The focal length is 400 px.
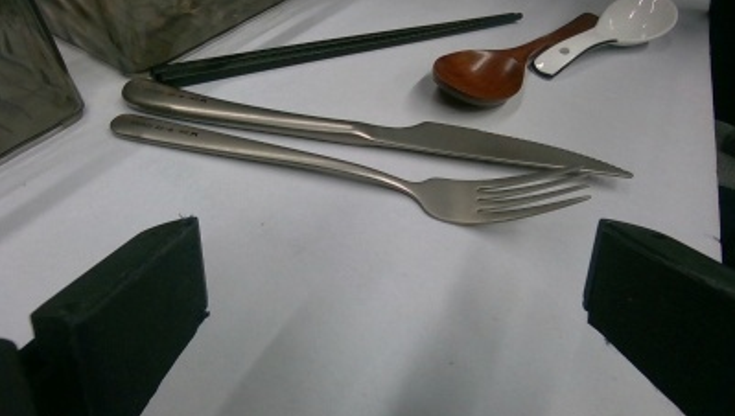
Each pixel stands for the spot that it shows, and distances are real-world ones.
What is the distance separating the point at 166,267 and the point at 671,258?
0.085m

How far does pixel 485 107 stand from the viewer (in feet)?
0.698

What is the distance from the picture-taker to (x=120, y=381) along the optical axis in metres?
0.061

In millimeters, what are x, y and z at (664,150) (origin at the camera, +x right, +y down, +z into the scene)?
(156, -30, 212)

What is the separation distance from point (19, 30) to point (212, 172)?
79 millimetres

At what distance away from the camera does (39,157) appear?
0.504ft

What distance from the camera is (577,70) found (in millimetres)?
250

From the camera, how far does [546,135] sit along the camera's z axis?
0.206 meters

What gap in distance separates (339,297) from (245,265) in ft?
0.113

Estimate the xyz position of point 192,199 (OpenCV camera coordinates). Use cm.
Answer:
(-6.7, -0.3, 15.1)

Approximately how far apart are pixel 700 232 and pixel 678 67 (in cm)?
15.5

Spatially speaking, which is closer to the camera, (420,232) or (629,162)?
(420,232)

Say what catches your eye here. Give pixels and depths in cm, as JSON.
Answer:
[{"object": "fork", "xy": [356, 173], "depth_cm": 16.6}]

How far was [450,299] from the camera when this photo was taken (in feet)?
0.462

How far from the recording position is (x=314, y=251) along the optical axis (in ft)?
0.477

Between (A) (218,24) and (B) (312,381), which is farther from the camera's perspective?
(A) (218,24)

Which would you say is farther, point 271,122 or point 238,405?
point 271,122

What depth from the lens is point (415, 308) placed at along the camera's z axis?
137 mm
